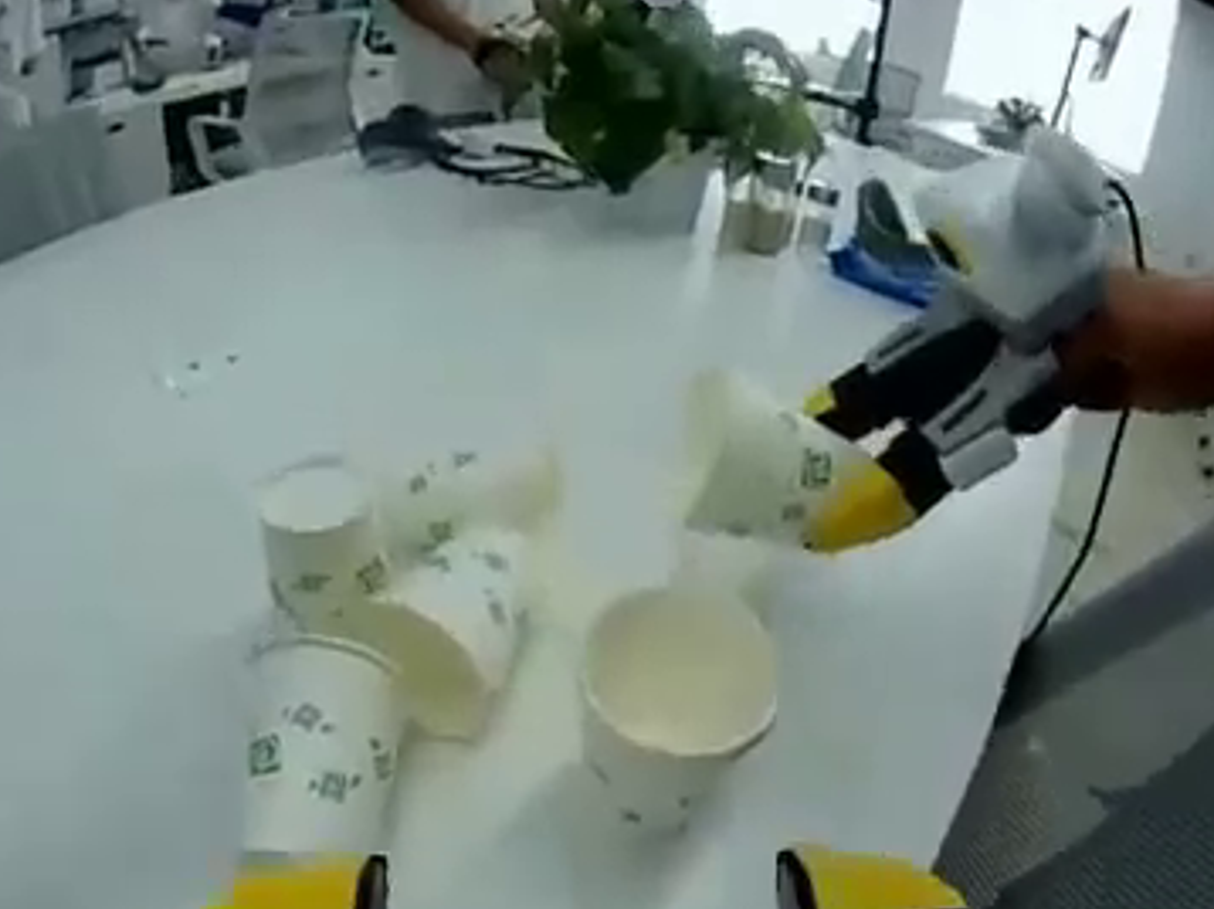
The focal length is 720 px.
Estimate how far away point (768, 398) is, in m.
0.295
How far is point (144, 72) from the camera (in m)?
2.469
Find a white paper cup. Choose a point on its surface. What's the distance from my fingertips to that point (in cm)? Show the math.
Where the fingertips would meet: pixel (561, 804), depth: about 12.4 cm
White paper cup: pixel (313, 507), depth: about 29.5 cm
Forward = object depth - fingertip depth = 29.5 - 12.4 = 17.1 cm
Right of the fingertips: about -11.0 cm
Down from the fingertips: about -5.9 cm
Straight-line distance = sqrt(forward^2 + right^2 + down^2) = sqrt(17.1^2 + (-11.0)^2 + (-5.9)^2) = 21.2 cm
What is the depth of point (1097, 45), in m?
1.794
